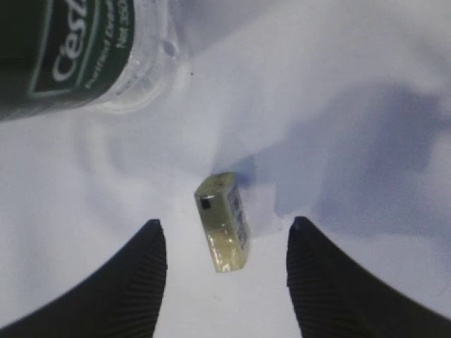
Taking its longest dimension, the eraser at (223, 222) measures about four centimetres.
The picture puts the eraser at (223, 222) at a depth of thirteen centimetres.
